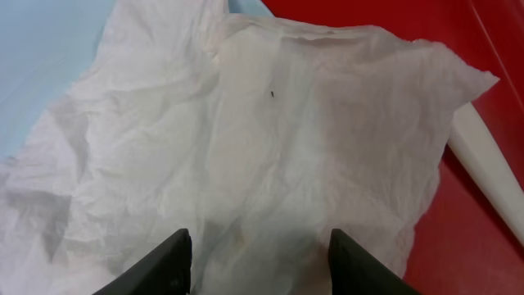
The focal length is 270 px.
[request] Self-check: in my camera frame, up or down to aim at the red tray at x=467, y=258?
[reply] Move down in the image.
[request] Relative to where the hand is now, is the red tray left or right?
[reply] The answer is right.
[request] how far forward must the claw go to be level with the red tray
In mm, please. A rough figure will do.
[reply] Roughly 22 mm.
